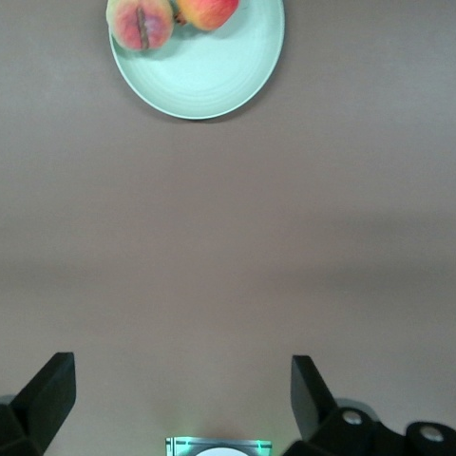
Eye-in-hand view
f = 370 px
1. how much further does the gripper need to advance to be level with the green plate located at (202, 75)
No need to be exact.
Approximately 37 cm
2. How far to the left or right of where the gripper is pointing is the peach located at (142, 24)? No need to be exact.
Left by 7 cm
3. How far in front of the tool tip does the peach located at (142, 24) sit along the tool axis, ignoring sideways offset? No need to be exact.
Approximately 31 cm
